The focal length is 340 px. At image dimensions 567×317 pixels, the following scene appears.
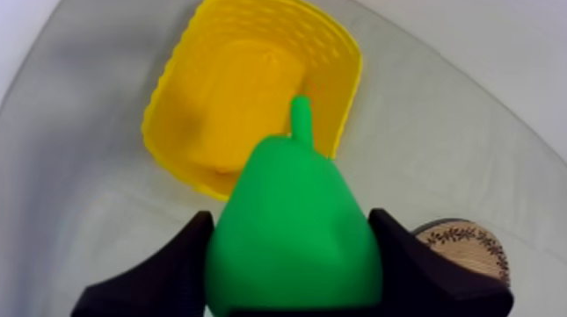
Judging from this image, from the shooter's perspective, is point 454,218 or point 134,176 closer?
point 134,176

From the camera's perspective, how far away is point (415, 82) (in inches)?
19.21

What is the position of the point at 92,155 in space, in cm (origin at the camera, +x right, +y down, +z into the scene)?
(-25.1, -0.4, 39.7)

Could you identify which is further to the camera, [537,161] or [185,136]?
[537,161]

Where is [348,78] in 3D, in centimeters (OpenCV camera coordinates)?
(7.1, -8.8, 36.2)

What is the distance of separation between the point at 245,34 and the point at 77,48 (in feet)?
0.805

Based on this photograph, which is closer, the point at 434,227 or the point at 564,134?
the point at 434,227

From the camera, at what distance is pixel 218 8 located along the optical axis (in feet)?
1.098

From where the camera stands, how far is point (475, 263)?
47.6 centimetres

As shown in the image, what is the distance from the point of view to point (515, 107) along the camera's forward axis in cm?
52.0

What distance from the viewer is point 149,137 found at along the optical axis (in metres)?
0.295

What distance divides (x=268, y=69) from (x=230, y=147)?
0.112m

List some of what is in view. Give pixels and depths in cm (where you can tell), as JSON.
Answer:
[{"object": "yellow basket", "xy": [342, 45], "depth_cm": 35.0}, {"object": "pear", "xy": [294, 229]}]

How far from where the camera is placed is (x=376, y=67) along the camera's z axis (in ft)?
1.570

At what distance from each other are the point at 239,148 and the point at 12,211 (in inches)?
13.66

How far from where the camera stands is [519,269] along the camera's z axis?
1.629ft

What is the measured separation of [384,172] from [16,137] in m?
0.537

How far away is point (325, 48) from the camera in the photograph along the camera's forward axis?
1.229 feet
